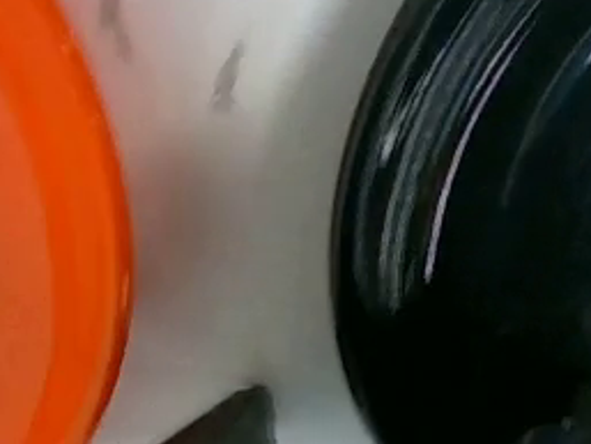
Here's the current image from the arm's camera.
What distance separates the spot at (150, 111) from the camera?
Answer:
0.128 m
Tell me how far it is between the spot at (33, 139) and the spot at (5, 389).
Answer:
0.042 m
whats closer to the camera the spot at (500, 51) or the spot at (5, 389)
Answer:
the spot at (500, 51)
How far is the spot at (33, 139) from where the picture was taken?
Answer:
0.125 m
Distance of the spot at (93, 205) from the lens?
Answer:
0.127 m
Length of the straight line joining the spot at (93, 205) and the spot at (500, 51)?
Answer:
0.058 m
